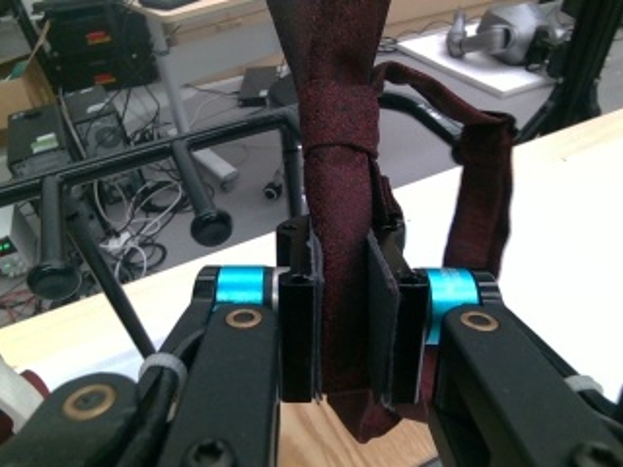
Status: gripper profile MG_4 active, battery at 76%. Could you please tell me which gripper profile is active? MG_4
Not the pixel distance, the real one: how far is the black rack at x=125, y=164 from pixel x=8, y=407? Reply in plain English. Somewhere around 3.5 inches.
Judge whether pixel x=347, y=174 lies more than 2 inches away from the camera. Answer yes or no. Yes
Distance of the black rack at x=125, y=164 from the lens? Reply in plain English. Close to 5.9 inches.
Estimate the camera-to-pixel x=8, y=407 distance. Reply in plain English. Its depth is about 5.2 inches.
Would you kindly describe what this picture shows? A black robotic gripper holds a dark red strip of cloth that looks like a necktie in front of a black tubular rack, with a cluttered lab full of cables and equipment behind it.
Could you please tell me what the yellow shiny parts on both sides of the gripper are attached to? They're bright blue, attached to the black gripper arms.
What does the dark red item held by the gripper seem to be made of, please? Woven fabric
